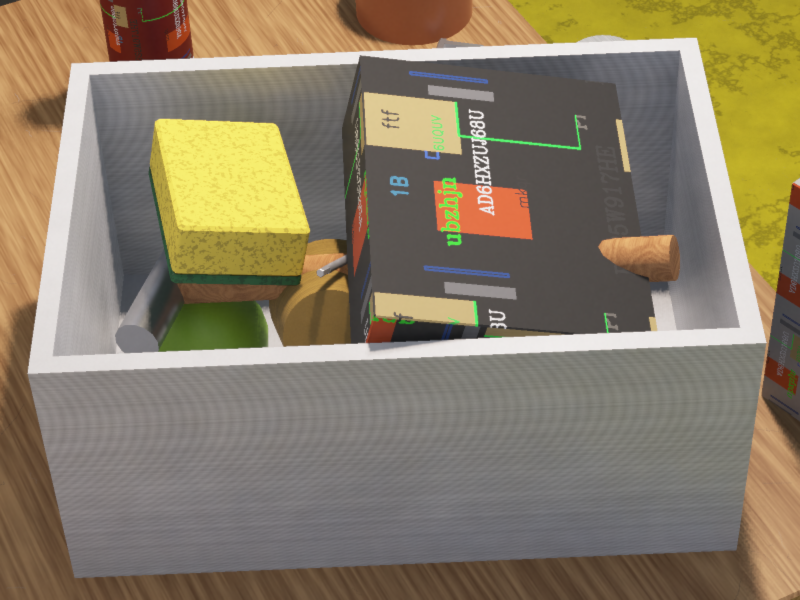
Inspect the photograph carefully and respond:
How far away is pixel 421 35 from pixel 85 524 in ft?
1.747

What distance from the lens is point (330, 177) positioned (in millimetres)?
1262

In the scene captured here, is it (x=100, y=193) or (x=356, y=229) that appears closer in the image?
(x=356, y=229)

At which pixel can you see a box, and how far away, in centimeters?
(486, 205), 108.6 centimeters

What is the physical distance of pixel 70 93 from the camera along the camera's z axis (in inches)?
46.70

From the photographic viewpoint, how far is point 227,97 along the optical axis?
3.984ft

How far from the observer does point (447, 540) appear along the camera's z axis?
1.126 meters

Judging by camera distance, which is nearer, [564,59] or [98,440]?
[98,440]

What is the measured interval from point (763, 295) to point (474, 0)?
376 millimetres

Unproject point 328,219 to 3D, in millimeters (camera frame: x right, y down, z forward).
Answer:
(-46, -52, 1287)

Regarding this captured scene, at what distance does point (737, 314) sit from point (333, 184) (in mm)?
326

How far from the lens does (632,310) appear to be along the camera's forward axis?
105.7 centimetres

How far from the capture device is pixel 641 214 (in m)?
1.292

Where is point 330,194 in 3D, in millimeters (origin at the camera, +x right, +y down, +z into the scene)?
(-44, -68, 1272)

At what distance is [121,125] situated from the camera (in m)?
1.227

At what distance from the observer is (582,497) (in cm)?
110.4

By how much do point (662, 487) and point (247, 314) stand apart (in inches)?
10.79

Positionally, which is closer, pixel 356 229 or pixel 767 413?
pixel 356 229
